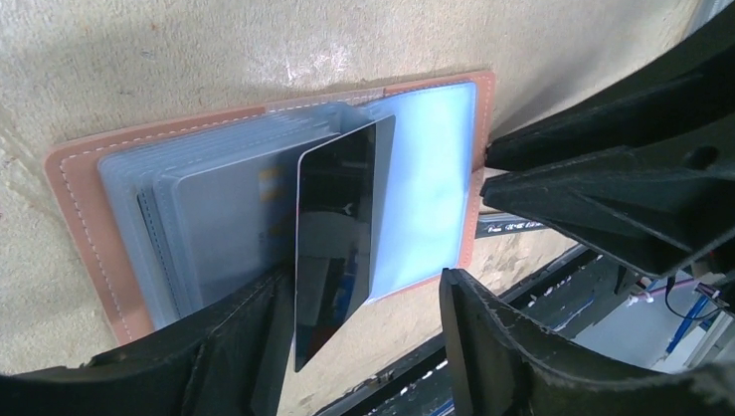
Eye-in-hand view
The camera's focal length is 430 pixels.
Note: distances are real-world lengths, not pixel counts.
The distance from the point at (x=298, y=103) to the point at (x=555, y=38) is 5.1 inches.
The camera is separated from the point at (x=99, y=162) by 4.7 inches.
The distance from the camera to the point at (x=568, y=324) is 16.0 inches.
